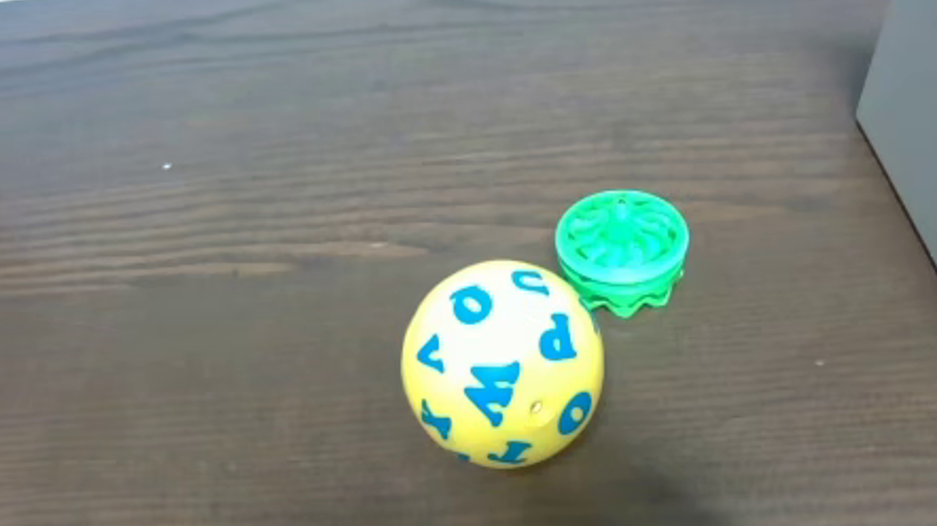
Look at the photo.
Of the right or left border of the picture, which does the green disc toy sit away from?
Left.
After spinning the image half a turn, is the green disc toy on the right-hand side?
No.
